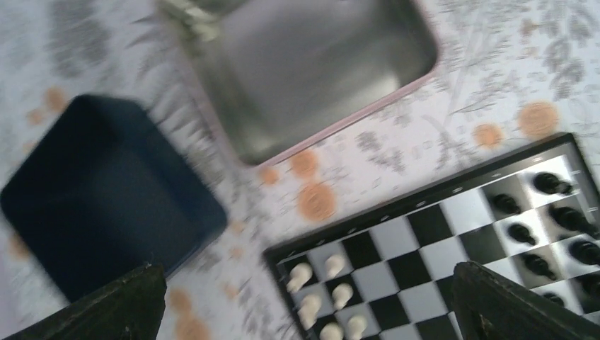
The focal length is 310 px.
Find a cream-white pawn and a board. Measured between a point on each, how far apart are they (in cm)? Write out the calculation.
Cream-white pawn: at (342, 293), depth ≈ 28.6 cm
Board: at (440, 227), depth ≈ 26.4 cm
Difference in the image plane ≈ 10.5 cm
Depth difference = 28.6 - 26.4 = 2.2 cm
Straight-line distance = √(difference in the image plane² + depth difference²) = √(10.5² + 2.2²) = 10.7 cm
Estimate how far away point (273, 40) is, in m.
0.294
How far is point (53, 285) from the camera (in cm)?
31.9
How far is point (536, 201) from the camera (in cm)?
24.5
